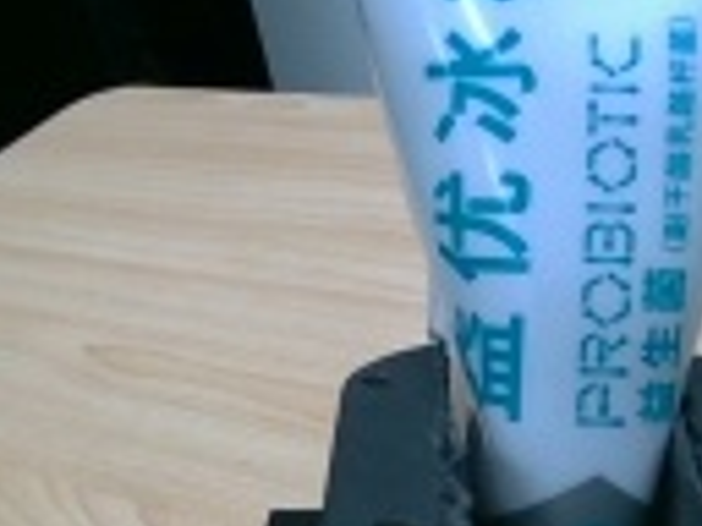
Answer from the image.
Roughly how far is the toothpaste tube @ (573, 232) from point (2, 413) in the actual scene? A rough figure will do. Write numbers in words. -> twelve inches
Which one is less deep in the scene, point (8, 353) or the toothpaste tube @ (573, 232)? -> the toothpaste tube @ (573, 232)
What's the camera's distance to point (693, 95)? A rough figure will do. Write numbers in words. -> three inches
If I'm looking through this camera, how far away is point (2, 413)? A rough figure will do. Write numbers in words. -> fifteen inches
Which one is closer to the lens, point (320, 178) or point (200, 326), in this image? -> point (200, 326)
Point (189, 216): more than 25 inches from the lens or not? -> no
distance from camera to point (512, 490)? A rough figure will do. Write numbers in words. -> three inches
